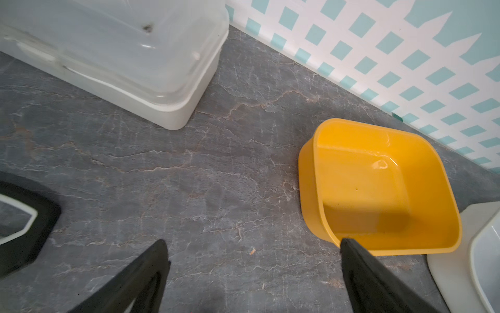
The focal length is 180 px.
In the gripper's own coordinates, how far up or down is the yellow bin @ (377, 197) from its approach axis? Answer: It's 12.1 centimeters down in the gripper's frame.
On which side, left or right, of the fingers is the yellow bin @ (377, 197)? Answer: Easy: right.
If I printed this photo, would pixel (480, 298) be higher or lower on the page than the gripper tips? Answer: In the photo, pixel (480, 298) appears lower than the gripper tips.
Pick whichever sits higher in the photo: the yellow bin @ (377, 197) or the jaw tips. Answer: In the photo, the yellow bin @ (377, 197) appears higher than the jaw tips.
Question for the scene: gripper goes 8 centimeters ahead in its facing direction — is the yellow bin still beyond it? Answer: yes
